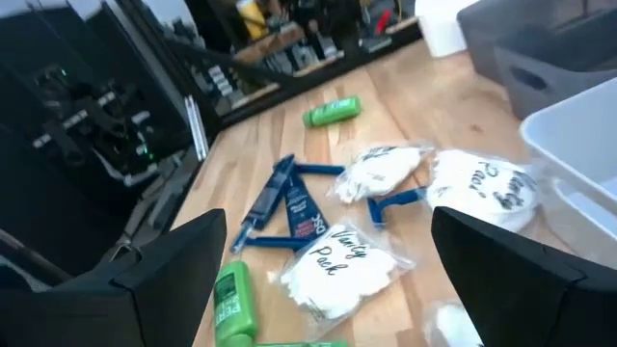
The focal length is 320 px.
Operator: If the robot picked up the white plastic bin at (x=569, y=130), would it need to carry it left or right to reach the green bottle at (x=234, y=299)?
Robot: left
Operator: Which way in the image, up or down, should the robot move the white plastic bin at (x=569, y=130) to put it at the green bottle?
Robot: down
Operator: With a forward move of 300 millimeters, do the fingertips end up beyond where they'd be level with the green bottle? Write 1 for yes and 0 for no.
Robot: 1
